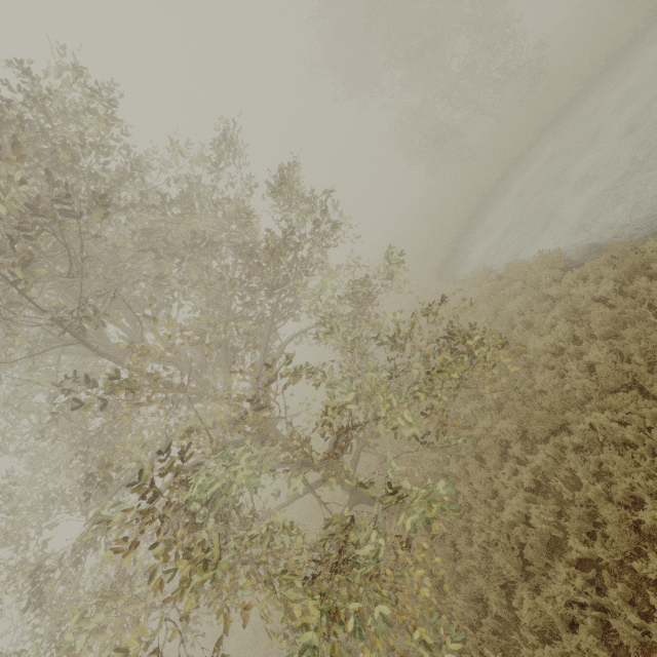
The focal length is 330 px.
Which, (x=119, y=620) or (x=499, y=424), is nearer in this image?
(x=119, y=620)

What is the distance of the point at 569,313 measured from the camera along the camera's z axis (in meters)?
9.06

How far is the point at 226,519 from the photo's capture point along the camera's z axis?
16.0ft

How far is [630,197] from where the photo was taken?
34.9 feet

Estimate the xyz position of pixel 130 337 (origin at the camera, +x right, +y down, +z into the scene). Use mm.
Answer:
(-4493, 198, 7469)

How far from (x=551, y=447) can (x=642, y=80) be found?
17881 mm

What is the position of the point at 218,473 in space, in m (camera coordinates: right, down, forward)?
(-1.75, 2.31, 5.22)

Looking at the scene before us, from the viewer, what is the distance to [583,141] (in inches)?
611

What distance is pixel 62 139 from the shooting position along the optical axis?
15.0 ft

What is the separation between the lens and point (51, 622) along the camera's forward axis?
243 inches

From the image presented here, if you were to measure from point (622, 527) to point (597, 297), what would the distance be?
577cm

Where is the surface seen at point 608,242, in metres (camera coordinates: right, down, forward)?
(8.50, -2.60, 9.98)

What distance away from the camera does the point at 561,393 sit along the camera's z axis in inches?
307

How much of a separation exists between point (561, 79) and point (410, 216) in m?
17.6

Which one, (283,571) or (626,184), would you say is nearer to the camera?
(283,571)

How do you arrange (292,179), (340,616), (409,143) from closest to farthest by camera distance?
(340,616), (292,179), (409,143)

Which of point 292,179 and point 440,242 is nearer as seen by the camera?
point 292,179

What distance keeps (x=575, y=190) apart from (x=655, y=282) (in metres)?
8.31

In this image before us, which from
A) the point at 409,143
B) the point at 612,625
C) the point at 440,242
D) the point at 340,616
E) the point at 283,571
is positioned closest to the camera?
the point at 283,571

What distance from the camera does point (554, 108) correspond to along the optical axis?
66.5 ft

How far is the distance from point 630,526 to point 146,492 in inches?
285

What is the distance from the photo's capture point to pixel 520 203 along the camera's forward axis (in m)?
16.8
